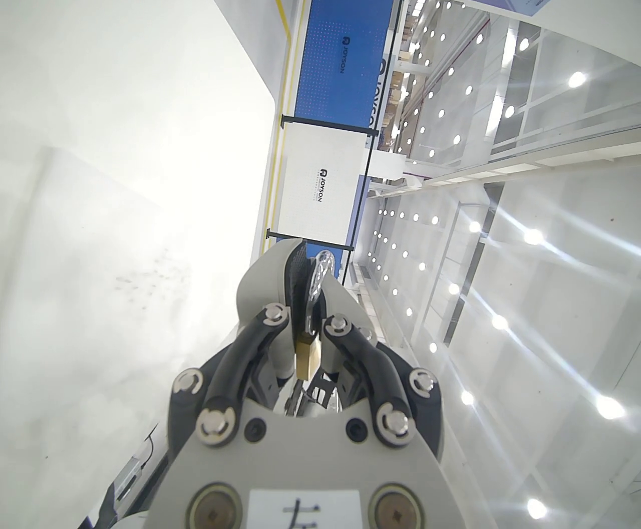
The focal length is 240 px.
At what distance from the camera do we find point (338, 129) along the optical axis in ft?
9.28

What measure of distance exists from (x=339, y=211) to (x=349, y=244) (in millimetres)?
456

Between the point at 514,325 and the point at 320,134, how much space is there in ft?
21.89

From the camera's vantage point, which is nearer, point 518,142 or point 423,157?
point 518,142

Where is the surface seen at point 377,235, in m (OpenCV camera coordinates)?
(2.978, -1.335, 10.794)

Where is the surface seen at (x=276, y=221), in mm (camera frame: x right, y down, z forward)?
(-468, -591, 3245)

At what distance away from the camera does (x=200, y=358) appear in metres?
0.46

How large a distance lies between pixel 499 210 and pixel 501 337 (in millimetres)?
3611

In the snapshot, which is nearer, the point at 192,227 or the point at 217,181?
the point at 192,227

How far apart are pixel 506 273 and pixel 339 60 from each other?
6697 millimetres

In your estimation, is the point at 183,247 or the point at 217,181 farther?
the point at 217,181

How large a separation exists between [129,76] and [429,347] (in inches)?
376.94

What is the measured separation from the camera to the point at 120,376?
0.26 m

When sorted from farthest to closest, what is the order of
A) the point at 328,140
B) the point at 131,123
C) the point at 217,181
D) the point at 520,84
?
the point at 520,84
the point at 328,140
the point at 217,181
the point at 131,123

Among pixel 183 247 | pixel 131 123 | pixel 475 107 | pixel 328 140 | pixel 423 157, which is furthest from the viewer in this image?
pixel 423 157

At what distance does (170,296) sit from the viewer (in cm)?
32.0

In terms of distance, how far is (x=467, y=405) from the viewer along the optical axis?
6558 millimetres

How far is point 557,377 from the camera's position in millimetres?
4752

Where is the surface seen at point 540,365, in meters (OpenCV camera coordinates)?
(5.245, 2.309, 5.125)

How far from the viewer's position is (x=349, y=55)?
8.473 ft

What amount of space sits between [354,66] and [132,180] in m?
3.29

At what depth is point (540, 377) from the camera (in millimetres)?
5070

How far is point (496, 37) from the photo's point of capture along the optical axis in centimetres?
641.4
